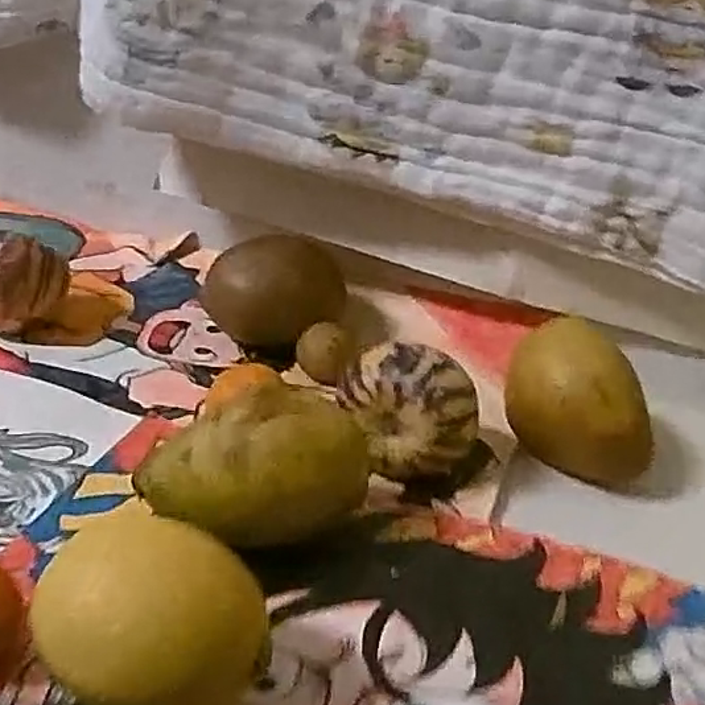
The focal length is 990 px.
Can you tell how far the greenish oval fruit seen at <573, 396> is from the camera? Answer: ~36.8 cm.
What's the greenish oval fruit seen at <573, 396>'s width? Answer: ~5.4 cm.
